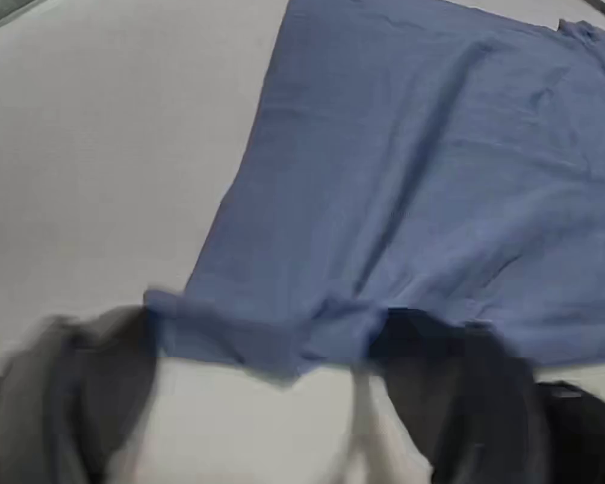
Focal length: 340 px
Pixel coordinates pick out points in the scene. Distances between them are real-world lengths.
Measured point to point, the spot at <374, 220> and the spot at <191, 65> are eighteen centimetres apart.
The spot at <191, 65> is at a depth of twenty-three centimetres.
The distance from the camera to the spot at <55, 247> is fourteen centimetres.
The distance from the camera to the spot at <289, 292> is fifteen centimetres.
In this image, the depth of the spot at <381, 283> is roughly fifteen centimetres.
A straight line from the spot at <395, 277> to the spot at <55, 247> would be seventeen centimetres long.
The range from the camera to the spot at <567, 239> is seventeen centimetres.
